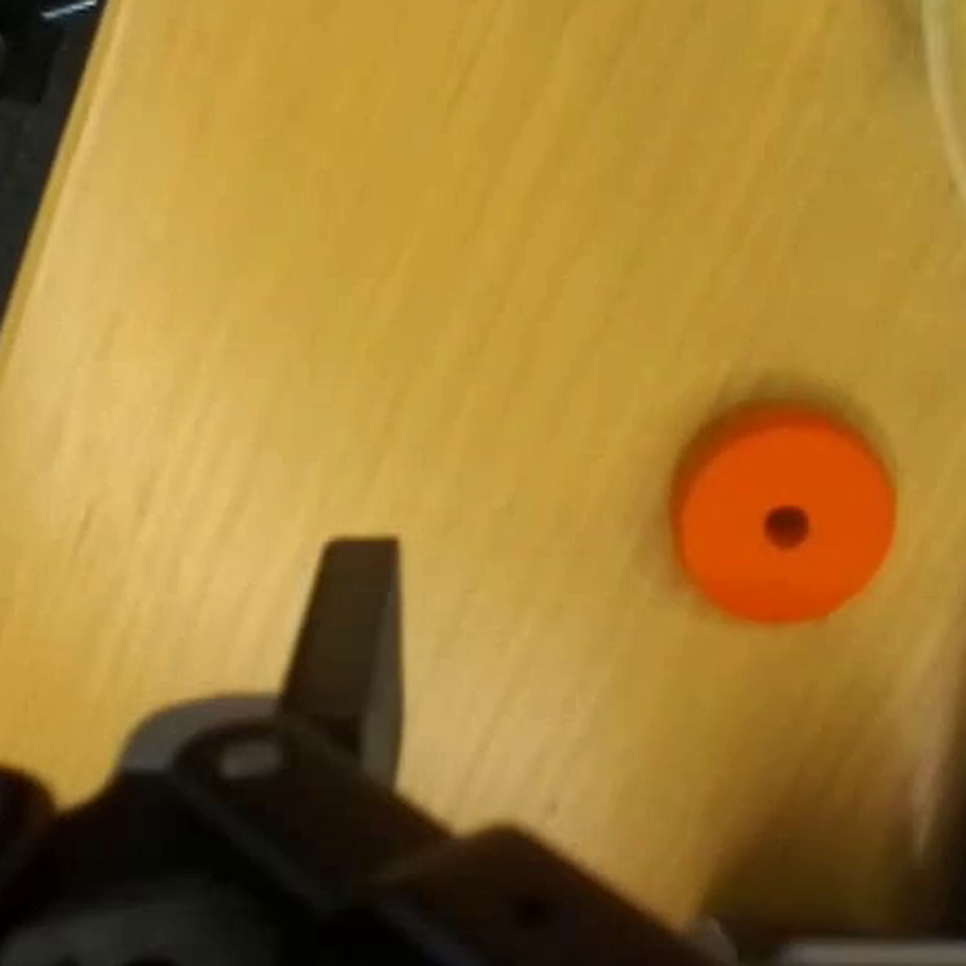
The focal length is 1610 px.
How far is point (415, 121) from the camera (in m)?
0.255
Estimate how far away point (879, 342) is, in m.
0.267
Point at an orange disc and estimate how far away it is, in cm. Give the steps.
Location: (785, 500)
Opposite edges: (673, 514), (894, 514)
Size in pixels = 894 - 673 = 221 px
True size: about 3.7 cm
Distance = focal length * true size / size in pixels = 1610 * 3.7 / 221 = 27.0 cm
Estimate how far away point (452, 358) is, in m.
0.267
